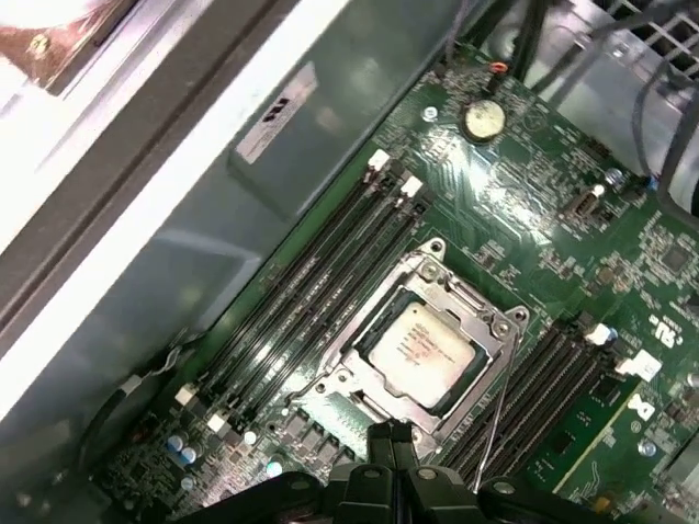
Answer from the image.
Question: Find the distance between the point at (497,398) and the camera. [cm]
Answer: 22 cm

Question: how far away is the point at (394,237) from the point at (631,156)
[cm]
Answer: 14 cm

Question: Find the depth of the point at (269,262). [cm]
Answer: 23 cm

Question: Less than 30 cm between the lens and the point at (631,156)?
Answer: yes

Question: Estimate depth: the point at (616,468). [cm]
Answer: 22 cm

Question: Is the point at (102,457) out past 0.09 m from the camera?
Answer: yes

